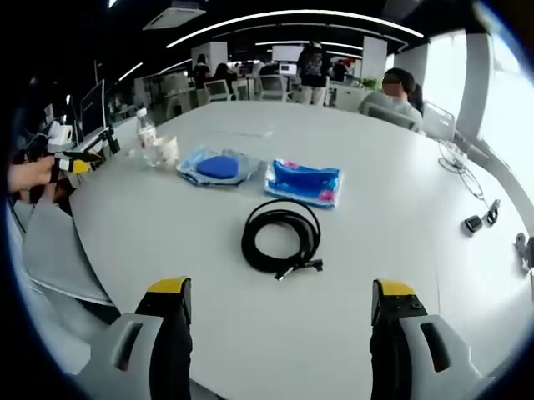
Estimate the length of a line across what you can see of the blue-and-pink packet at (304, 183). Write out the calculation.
Physical span ≈ 14.2 cm
Endpoints: (264, 177), (339, 189)
Span in pixels = √((339 - 264)² + (189 - 177)²) = 76 px
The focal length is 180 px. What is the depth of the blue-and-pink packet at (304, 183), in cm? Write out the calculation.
Distance from the camera = focal length · physical span / span in pixels = 180 · 14.2 / 76 = 33.6 cm
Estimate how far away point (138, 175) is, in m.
0.39
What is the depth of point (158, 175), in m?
0.38
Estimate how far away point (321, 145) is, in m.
0.48
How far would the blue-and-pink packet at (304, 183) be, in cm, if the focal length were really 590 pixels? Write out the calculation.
Distance from the camera = focal length · physical span / span in pixels = 590 · 14.2 / 76 = 110.2 cm
